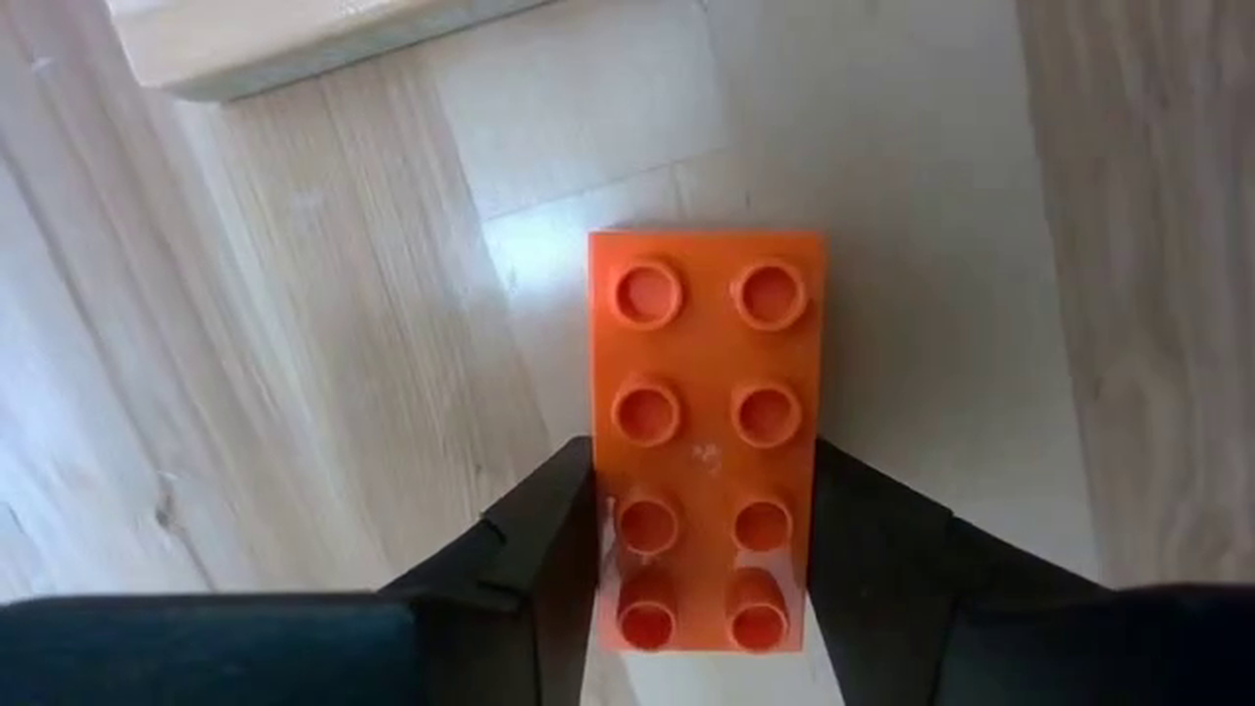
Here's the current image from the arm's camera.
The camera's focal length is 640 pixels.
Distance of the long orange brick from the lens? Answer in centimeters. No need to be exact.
9
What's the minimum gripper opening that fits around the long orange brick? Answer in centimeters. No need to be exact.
3
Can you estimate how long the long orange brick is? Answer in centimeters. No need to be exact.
6
